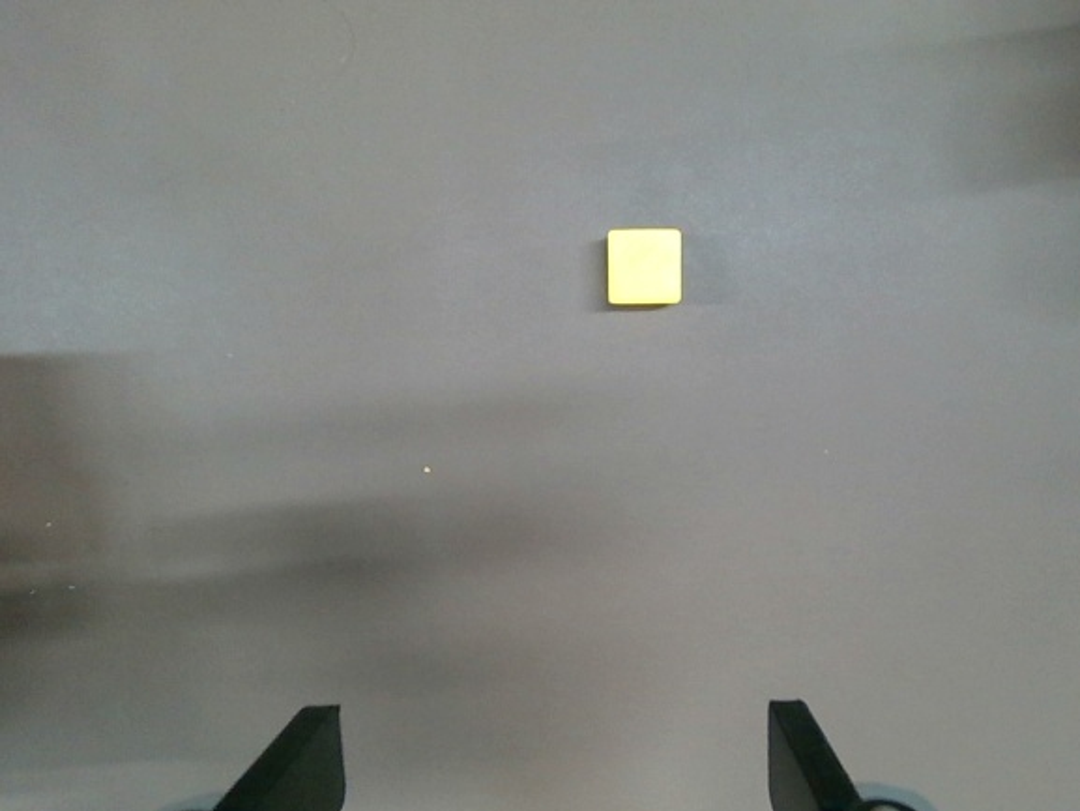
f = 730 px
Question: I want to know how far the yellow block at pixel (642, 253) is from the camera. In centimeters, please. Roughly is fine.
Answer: 50

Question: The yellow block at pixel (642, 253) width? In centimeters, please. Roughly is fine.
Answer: 5

